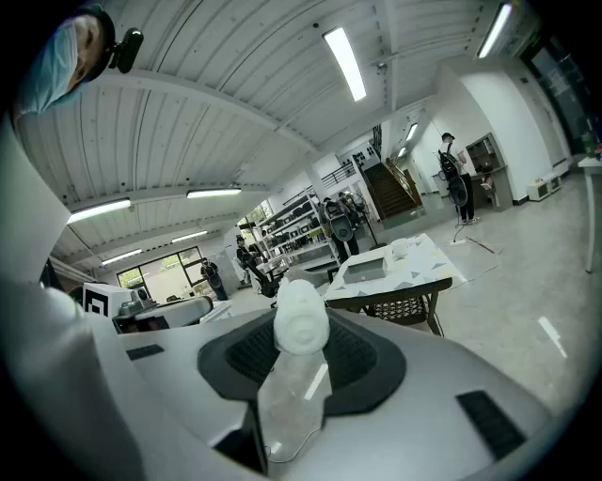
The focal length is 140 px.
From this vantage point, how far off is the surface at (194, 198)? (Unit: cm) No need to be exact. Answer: 295
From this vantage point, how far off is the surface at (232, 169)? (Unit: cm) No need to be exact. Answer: 276
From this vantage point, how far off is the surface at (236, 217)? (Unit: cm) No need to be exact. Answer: 523
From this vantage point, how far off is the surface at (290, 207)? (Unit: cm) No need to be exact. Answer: 374
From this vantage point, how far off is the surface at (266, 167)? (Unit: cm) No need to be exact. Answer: 334
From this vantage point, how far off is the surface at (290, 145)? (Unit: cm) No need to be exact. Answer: 285
